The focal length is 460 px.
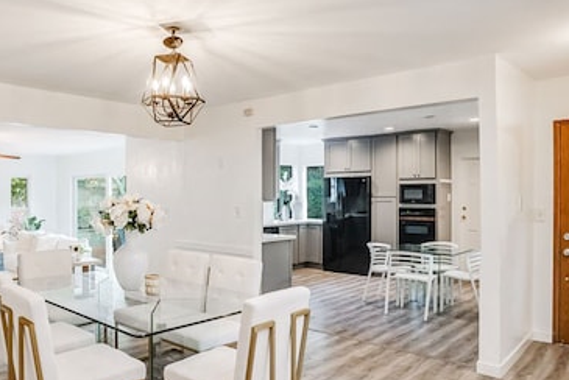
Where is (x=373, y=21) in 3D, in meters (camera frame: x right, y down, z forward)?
(0.51, -1.01, 2.90)

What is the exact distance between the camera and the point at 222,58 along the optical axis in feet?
11.6

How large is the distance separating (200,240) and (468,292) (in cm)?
394

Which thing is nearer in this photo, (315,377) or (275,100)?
(315,377)

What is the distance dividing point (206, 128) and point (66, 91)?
1.65 meters

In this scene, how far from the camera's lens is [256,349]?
7.05 ft

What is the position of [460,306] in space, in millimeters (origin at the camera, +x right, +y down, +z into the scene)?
(2130, 1445, 6068)

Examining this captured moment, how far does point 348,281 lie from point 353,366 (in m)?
3.73

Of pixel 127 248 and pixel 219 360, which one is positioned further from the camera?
pixel 127 248

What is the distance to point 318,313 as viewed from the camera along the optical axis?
5494 mm

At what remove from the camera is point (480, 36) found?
3300 mm

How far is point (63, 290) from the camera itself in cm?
328

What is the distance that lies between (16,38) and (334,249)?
254 inches

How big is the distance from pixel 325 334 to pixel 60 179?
27.6 ft

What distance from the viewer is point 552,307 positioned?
471 centimetres

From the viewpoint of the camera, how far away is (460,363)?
13.1 ft

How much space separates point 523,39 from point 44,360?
11.7 ft

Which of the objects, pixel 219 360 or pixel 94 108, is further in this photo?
pixel 94 108

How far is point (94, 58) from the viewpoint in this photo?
337 centimetres

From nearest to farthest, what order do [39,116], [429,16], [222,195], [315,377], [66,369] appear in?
[66,369] < [429,16] < [315,377] < [39,116] < [222,195]

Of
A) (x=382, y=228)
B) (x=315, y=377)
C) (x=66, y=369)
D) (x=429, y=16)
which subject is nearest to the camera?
(x=66, y=369)

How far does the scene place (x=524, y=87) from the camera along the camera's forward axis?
445 cm

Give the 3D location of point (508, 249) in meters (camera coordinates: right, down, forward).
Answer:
(1.75, 0.48, 3.97)
